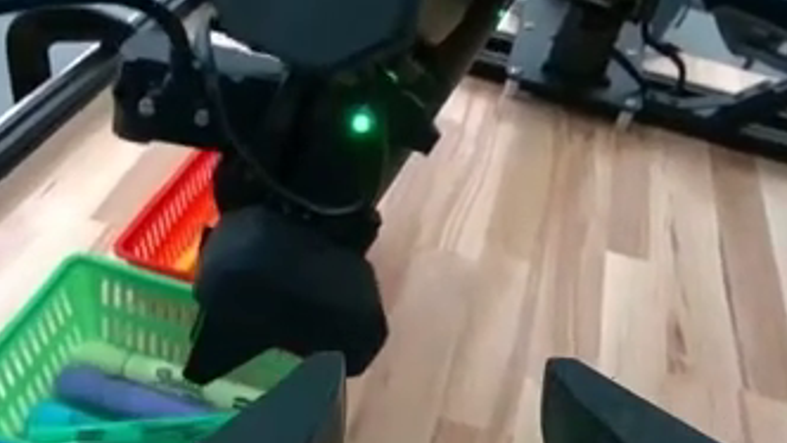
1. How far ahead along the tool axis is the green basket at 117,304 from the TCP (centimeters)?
27.3 cm
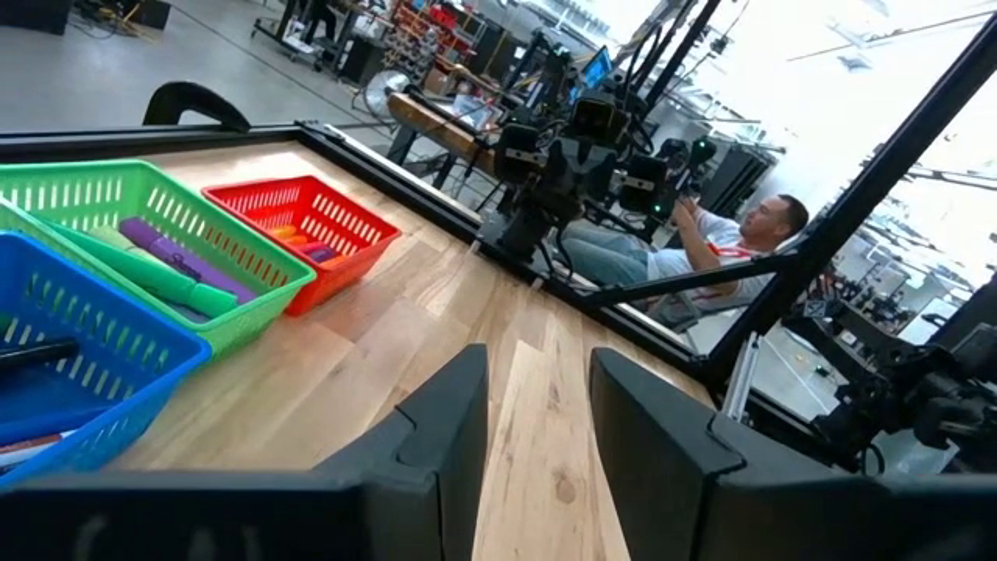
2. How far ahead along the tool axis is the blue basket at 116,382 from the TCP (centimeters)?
11.8 cm
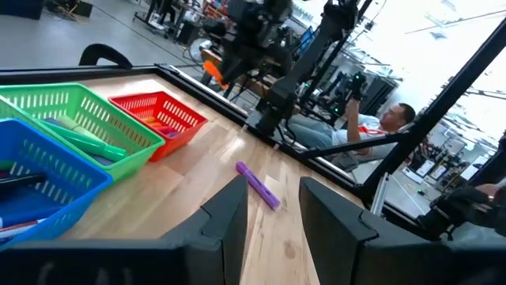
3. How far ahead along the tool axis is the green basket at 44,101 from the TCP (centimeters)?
21.5 cm
